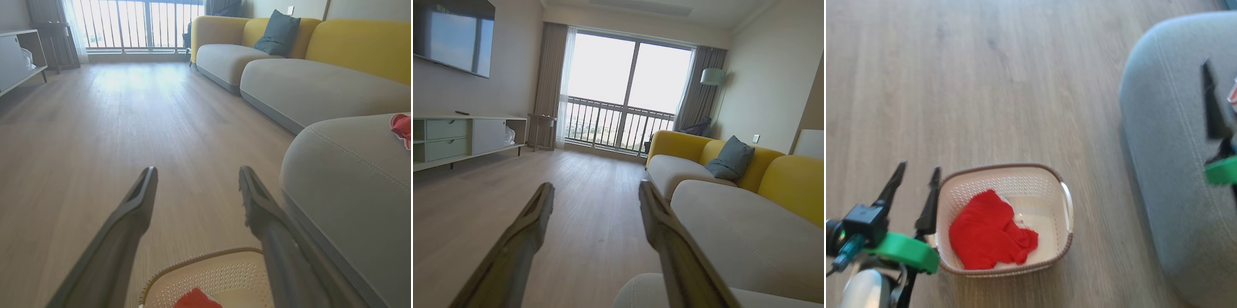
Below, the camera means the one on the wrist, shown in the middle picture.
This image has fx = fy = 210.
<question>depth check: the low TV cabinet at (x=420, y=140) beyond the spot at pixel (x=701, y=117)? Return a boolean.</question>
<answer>False</answer>
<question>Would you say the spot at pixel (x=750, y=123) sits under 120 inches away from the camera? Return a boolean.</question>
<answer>True</answer>
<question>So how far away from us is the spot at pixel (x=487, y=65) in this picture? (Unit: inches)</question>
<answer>Close to 76.7 inches.</answer>
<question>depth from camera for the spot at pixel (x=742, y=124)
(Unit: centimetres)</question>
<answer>249.4 centimetres from the camera.</answer>
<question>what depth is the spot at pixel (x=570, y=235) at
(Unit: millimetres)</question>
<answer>1134 millimetres.</answer>
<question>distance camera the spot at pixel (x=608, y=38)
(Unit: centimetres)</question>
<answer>337.6 centimetres or so.</answer>
